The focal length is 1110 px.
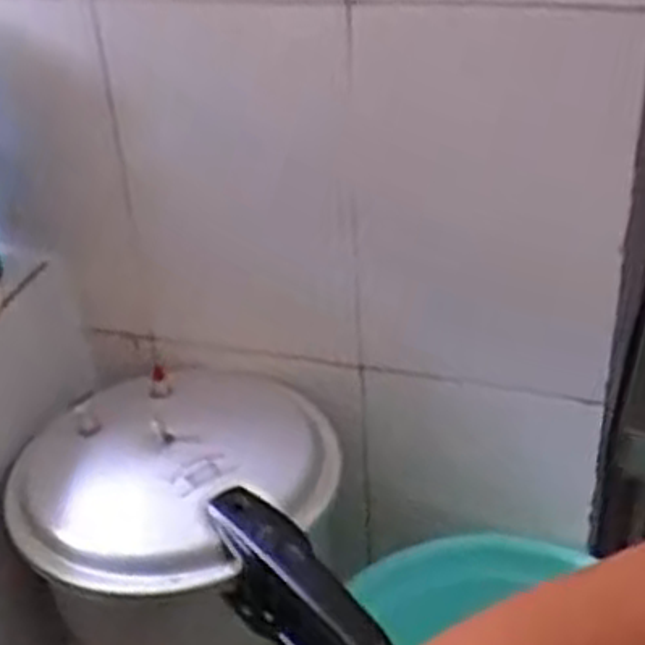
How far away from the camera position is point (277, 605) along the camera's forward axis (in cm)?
76.5

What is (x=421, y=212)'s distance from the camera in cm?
107.4

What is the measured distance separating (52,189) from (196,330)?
0.176m

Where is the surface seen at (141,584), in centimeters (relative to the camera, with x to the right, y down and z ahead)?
(-12.9, 18.6, 77.3)

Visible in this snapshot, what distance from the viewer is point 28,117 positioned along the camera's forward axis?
96.2 cm

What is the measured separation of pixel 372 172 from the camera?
40.30 inches

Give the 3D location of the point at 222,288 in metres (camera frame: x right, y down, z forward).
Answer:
(-0.094, -0.031, 1.045)

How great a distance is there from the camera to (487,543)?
95.4 cm

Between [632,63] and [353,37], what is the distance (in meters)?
0.206

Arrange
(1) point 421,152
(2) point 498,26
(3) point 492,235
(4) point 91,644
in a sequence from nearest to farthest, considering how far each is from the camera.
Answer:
(2) point 498,26 < (4) point 91,644 < (1) point 421,152 < (3) point 492,235

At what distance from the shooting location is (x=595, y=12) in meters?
0.727

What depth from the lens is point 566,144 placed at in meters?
0.910

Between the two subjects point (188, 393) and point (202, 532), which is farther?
point (188, 393)

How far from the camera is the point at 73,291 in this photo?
1017 millimetres

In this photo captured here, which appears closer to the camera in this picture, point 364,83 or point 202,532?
point 202,532

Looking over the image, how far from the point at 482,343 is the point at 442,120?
0.474 m

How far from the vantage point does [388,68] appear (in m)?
0.884

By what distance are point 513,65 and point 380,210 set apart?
0.948 ft

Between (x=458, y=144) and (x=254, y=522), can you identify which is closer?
(x=254, y=522)

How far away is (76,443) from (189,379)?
0.389ft

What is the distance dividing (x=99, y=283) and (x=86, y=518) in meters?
0.255

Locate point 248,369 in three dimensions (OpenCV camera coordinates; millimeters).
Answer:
(-66, 42, 980)

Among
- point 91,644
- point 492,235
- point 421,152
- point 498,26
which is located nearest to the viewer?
point 498,26
